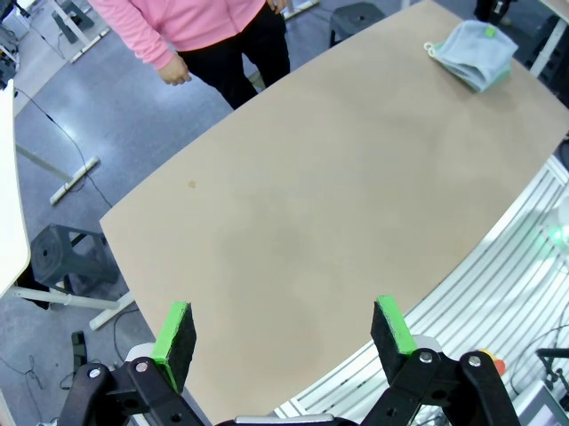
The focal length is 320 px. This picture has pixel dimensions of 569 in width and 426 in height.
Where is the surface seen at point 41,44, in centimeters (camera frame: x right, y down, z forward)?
(-273.5, -196.3, 248.6)

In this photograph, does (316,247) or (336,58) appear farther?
(336,58)

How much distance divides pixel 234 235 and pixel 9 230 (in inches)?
33.07

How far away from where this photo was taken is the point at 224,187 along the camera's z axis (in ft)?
2.296

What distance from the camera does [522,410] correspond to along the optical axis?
50.0 cm

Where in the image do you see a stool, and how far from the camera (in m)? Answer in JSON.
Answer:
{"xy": [72, 257], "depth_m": 1.360}

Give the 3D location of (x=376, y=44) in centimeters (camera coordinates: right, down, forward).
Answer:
(24.9, -47.1, 76.1)

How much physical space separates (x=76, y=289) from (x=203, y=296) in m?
1.554

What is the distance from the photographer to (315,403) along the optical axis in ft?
2.150

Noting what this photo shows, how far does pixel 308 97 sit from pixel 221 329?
0.560 meters

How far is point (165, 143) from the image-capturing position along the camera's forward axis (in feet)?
6.132

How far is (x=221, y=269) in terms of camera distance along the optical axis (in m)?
0.644

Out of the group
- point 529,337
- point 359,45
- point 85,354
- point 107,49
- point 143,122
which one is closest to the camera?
point 529,337

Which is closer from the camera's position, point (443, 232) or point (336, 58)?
point (443, 232)

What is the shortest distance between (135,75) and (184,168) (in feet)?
6.389

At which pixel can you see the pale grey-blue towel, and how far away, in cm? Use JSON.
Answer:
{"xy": [476, 49], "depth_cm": 63.5}

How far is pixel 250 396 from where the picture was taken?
55.6 centimetres

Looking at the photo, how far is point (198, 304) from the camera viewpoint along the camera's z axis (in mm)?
629

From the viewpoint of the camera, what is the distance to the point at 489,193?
597 millimetres
